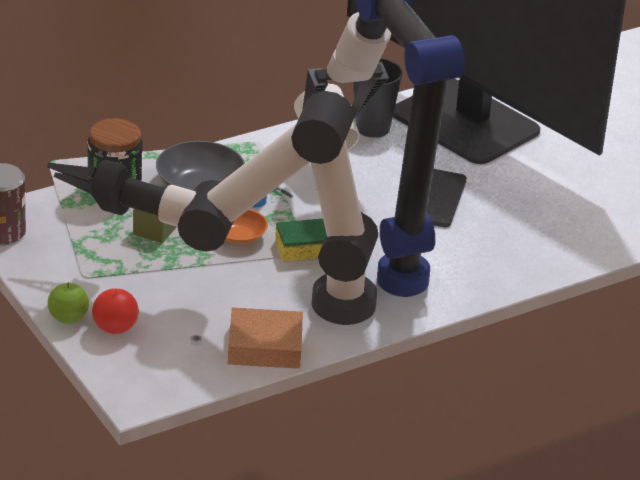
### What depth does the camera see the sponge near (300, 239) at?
3.74 m

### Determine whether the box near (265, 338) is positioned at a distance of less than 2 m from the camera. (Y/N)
N

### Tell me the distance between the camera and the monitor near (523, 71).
3.95 m

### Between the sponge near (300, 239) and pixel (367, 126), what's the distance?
0.37 m

